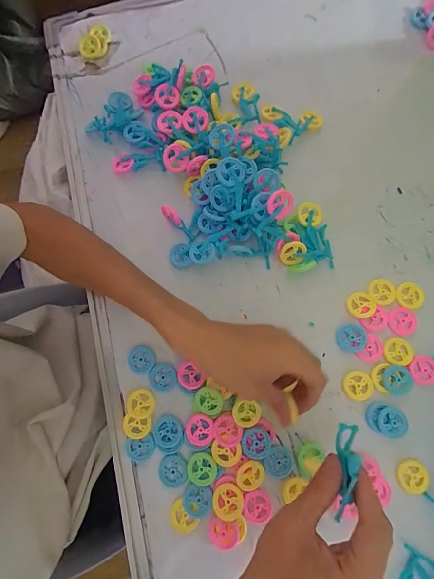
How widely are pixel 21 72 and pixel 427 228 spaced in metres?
1.221

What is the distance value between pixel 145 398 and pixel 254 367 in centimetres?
13.6

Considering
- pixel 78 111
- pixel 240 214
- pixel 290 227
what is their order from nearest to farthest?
pixel 240 214
pixel 290 227
pixel 78 111

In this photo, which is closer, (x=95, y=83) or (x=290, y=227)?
(x=290, y=227)

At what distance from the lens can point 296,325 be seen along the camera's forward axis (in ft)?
1.127

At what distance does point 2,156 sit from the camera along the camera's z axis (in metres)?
1.065

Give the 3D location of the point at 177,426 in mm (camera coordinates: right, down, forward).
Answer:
(-42, 143, 313)

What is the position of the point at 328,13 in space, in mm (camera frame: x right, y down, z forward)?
(154, -384, 422)

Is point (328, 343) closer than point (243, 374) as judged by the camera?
No

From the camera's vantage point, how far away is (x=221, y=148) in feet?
1.089

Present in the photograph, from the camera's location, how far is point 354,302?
341 mm

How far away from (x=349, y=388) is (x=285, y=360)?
119 millimetres

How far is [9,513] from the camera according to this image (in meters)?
0.308

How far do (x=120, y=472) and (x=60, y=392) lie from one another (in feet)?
0.435

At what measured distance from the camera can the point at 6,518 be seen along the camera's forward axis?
30.4cm

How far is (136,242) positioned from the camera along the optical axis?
1.172 feet

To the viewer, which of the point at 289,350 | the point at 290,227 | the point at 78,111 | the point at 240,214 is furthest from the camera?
the point at 78,111

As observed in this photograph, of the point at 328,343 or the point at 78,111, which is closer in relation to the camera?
the point at 328,343

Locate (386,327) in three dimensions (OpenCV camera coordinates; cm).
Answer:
(18.5, 4.2, 33.7)

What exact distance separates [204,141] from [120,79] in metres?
0.184

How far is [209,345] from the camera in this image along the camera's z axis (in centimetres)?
25.9

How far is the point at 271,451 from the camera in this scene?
0.311m

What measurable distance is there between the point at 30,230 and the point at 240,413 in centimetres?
27.9
